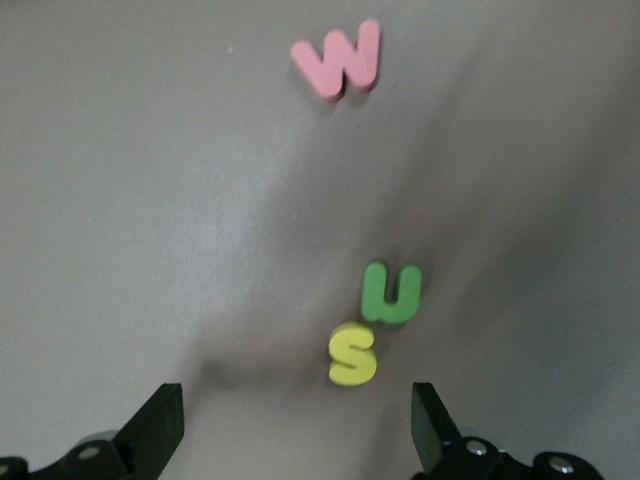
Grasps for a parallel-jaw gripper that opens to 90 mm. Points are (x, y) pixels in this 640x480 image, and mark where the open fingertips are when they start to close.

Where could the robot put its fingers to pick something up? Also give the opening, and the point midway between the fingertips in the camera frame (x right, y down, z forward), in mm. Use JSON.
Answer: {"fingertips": [[305, 352], [401, 352]], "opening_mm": 41, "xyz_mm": [13, 46, 166]}

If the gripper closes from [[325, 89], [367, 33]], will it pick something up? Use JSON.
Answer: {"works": false, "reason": "too_narrow"}

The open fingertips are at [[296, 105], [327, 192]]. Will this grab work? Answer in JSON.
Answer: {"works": false, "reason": "misses"}

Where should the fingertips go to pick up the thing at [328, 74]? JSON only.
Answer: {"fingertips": [[301, 117], [391, 4]]}

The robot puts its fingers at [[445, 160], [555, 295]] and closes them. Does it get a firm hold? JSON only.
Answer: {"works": false, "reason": "misses"}

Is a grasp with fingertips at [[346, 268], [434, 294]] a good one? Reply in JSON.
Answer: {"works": true}

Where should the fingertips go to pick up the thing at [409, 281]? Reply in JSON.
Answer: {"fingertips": [[306, 277], [471, 302]]}

